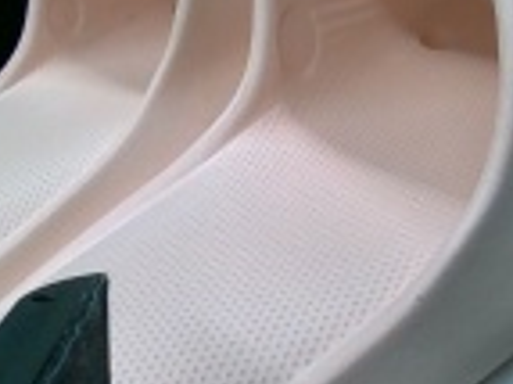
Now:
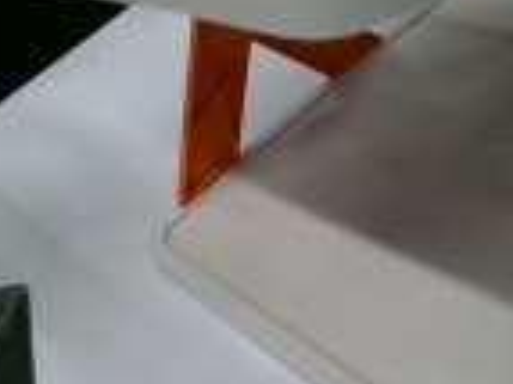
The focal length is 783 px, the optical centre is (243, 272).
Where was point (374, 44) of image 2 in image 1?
hidden
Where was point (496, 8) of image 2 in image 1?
hidden
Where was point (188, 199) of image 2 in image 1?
out of view
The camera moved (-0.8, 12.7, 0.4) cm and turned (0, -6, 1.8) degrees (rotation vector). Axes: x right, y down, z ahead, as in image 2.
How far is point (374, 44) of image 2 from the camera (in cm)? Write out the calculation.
In image 1: hidden, so can't triangulate
Depth ≈ 42.4 cm
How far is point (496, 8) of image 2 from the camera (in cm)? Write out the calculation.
In image 1: hidden, so can't triangulate
Depth ≈ 40.5 cm
